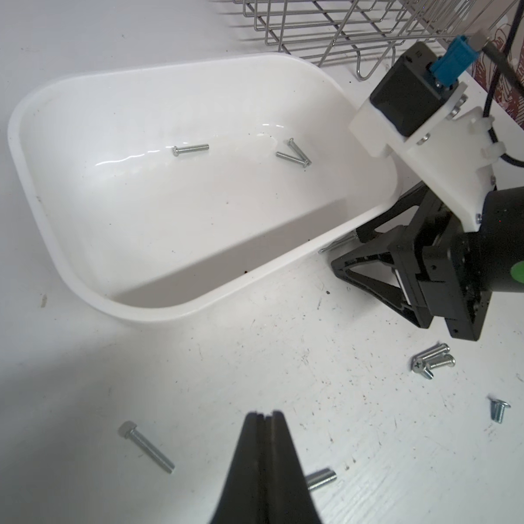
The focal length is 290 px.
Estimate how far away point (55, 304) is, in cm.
18.5
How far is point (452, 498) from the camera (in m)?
0.199
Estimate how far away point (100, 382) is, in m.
0.173
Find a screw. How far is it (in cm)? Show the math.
Location: (205, 146)
Opposite edges: (173, 151), (208, 148)
Apparent size = sqrt((208 - 173)^2 + (151 - 148)^2) = 35 px
Actual size: about 3.1 cm
Depth = focal length * actual size / apparent size = 290 * 3.1 / 35 = 25.7 cm
